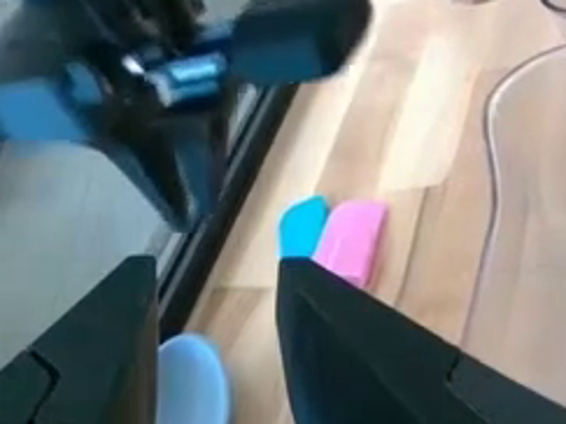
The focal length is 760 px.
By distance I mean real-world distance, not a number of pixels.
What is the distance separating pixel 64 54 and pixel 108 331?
18.7cm

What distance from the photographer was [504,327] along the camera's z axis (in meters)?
0.35

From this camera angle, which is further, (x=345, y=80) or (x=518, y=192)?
(x=345, y=80)

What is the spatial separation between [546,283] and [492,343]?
3.7 cm

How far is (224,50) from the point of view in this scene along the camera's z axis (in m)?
0.30

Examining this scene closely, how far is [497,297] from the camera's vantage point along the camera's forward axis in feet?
1.21

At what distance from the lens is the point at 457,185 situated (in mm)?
431

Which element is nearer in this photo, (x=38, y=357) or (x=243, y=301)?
(x=38, y=357)

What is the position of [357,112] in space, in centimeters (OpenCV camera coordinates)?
(4.8, -6.8, 52.3)

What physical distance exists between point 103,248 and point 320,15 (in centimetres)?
203.1

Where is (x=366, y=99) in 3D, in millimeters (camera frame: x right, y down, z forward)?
(55, -78, 530)

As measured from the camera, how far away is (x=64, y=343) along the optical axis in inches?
2.93

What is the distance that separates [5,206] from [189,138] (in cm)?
259.9

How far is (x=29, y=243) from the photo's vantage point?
2436 millimetres

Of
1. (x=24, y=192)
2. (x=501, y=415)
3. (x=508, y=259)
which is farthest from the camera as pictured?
(x=24, y=192)

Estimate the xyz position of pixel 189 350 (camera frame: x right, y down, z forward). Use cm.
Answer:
(-5.1, 7.4, 40.7)

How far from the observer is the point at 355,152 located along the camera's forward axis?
49.4 cm

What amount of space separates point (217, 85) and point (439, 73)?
25.0 cm

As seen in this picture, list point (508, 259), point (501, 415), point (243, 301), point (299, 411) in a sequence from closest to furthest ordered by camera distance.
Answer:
point (501, 415)
point (299, 411)
point (508, 259)
point (243, 301)

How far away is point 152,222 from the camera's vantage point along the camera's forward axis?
2.17m

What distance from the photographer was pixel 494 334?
35.5 cm
